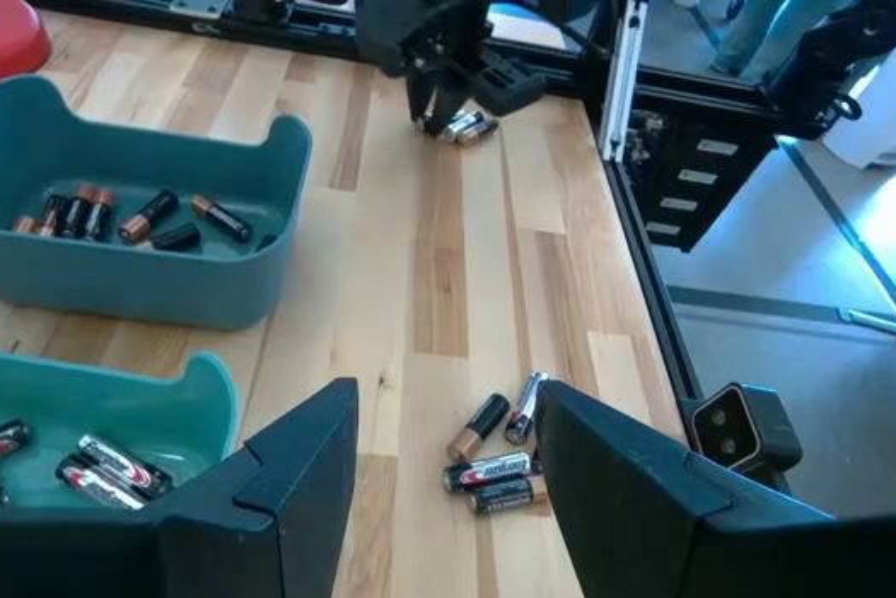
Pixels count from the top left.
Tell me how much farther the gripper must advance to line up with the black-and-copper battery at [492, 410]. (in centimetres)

Approx. 19.2 cm.

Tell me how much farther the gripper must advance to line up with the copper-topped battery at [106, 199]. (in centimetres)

Approx. 29.2 cm.

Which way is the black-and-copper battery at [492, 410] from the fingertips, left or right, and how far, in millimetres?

Around 43 mm right.

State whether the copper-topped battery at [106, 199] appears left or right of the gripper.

Left, as far as I can tell.

